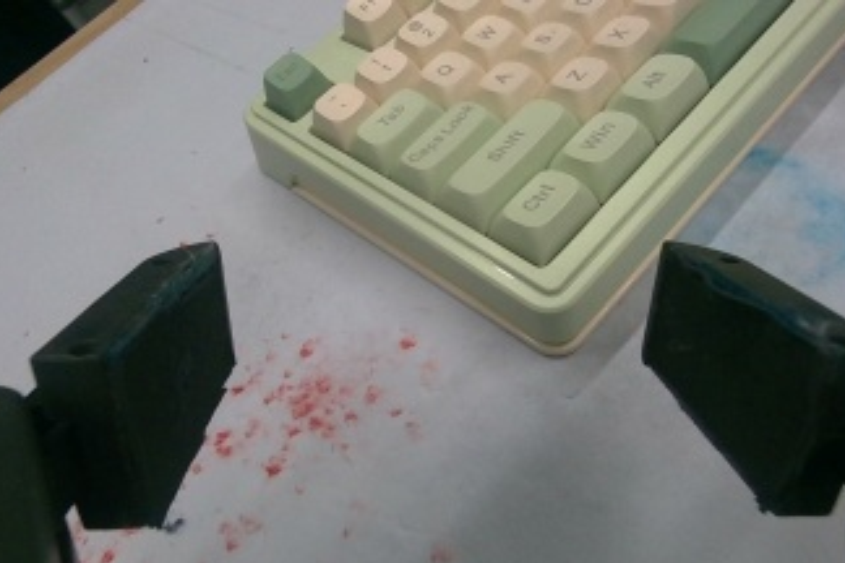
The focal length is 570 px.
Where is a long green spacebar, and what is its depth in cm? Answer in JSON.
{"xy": [702, 29], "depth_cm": 15.0}
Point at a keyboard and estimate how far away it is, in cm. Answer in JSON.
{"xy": [515, 134], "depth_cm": 15.0}
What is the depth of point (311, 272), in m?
0.189
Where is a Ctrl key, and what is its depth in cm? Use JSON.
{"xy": [296, 84], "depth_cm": 18.4}
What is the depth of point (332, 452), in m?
0.152
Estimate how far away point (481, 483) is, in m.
0.135
